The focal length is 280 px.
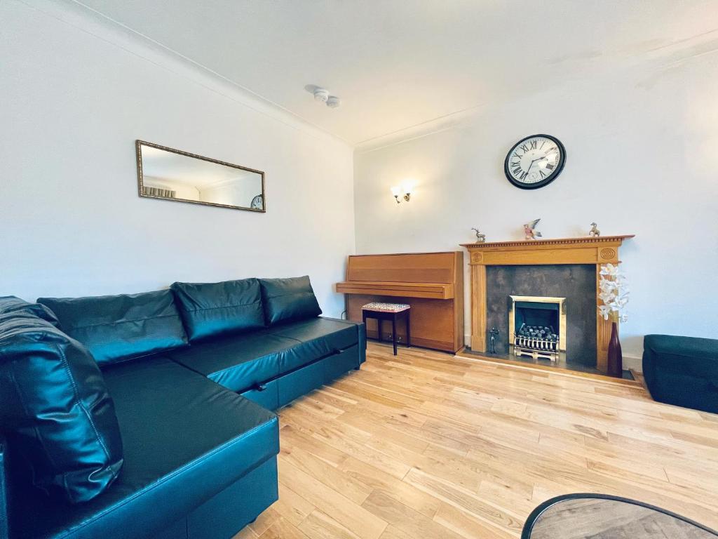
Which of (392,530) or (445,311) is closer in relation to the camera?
(392,530)

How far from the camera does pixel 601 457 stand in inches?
59.7

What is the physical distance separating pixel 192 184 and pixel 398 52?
2056mm

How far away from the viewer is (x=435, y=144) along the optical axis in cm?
357

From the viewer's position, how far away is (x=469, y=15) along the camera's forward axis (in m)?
1.94

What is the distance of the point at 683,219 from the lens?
93.4 inches

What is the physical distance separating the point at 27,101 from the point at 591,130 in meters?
4.34

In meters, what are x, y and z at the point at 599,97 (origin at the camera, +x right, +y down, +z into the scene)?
(2.24, -1.60, 2.62)

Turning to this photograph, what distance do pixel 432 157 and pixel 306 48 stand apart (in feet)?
6.43

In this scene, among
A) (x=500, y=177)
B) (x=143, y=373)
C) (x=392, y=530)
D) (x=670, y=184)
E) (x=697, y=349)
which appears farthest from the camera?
(x=500, y=177)

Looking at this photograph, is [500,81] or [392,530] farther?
[500,81]

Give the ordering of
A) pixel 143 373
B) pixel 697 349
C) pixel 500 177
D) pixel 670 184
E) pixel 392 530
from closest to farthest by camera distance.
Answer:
1. pixel 392 530
2. pixel 143 373
3. pixel 697 349
4. pixel 670 184
5. pixel 500 177

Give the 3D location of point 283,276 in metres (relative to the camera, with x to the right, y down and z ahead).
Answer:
(-0.88, 0.09, 3.27)

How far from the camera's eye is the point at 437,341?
10.8 ft

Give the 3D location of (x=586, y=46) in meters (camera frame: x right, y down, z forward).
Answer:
(1.82, -1.78, 2.25)

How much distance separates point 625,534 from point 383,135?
13.0 feet

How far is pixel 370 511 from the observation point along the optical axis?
4.06 feet

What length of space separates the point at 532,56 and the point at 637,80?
39.9 inches

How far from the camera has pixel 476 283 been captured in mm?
3238

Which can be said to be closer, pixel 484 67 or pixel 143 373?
pixel 143 373

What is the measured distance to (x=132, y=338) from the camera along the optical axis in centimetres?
178

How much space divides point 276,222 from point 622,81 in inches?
140

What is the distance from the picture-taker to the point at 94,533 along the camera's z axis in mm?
722
